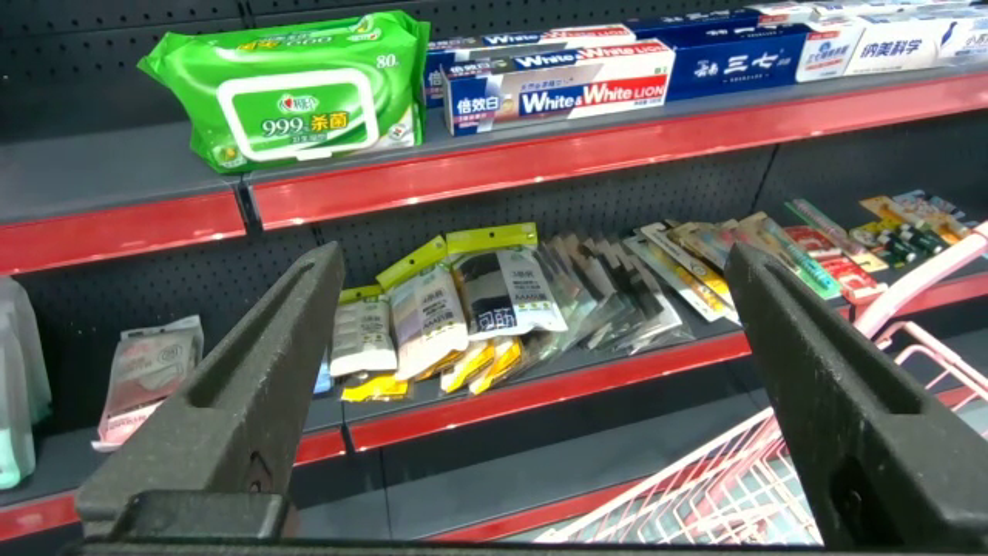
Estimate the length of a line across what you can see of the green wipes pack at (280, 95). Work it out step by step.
Physical size ≈ 18.5 cm
Opposite edges: (183, 105), (421, 81)
Size in the image = √((421 - 183)² + (105 - 81)²) = 239 px
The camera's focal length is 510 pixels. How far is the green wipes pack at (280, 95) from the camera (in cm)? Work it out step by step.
Depth = focal length · physical size / size in the image = 510 · 18.5 / 239 = 39.5 cm
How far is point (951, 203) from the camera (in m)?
1.056
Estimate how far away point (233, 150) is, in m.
0.428
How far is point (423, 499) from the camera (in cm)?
100.2
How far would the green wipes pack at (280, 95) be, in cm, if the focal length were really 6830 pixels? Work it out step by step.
Depth = focal length · physical size / size in the image = 6830 · 18.5 / 239 = 528.7 cm
